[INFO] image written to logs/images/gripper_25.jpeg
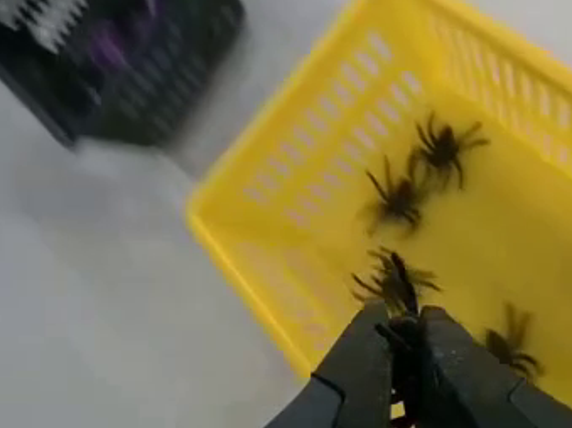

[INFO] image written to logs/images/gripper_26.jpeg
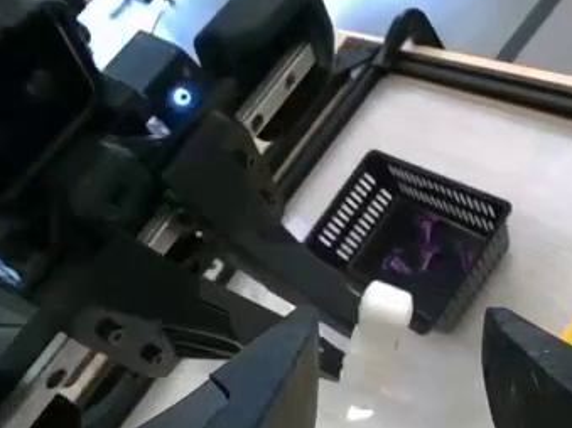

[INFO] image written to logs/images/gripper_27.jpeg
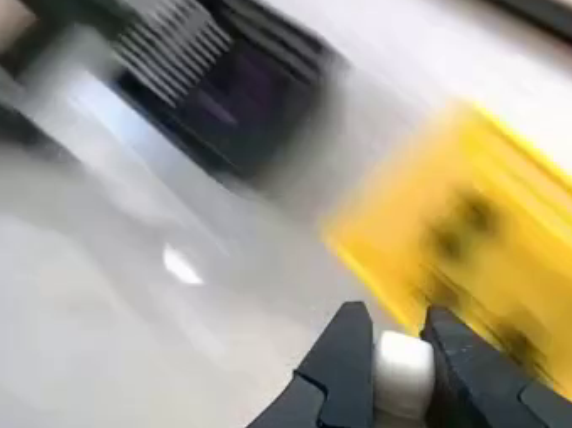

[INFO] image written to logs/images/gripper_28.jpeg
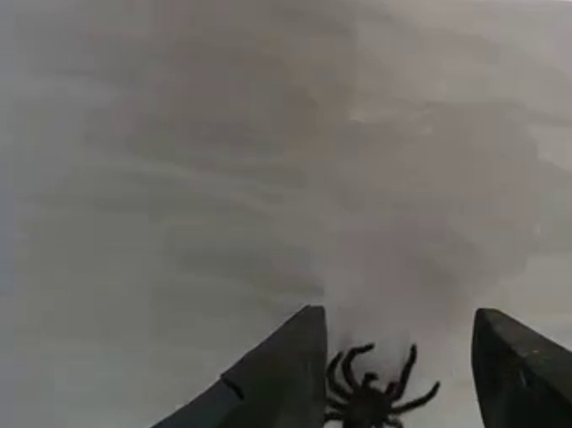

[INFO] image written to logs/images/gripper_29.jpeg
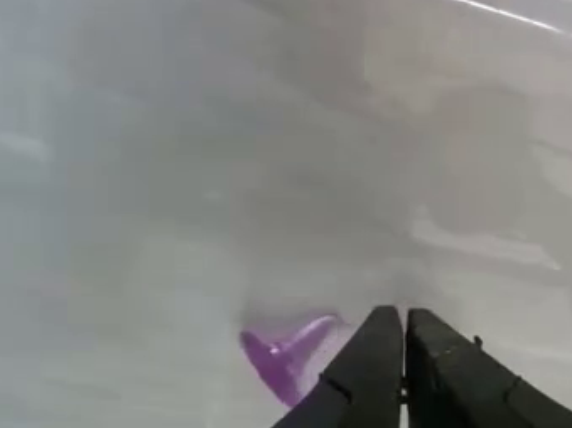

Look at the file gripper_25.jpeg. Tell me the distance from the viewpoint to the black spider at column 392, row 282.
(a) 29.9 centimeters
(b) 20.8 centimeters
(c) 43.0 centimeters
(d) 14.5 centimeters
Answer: b
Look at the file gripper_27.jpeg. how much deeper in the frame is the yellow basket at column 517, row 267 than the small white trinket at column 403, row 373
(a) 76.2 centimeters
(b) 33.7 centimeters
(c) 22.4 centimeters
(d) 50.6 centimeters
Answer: c
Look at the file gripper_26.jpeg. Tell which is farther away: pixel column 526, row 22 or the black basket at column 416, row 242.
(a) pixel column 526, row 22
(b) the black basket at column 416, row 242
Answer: a
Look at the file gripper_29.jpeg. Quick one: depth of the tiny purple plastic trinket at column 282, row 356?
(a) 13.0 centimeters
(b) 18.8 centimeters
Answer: a
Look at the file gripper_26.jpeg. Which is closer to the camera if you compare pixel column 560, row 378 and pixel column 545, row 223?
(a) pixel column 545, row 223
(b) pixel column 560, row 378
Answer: b
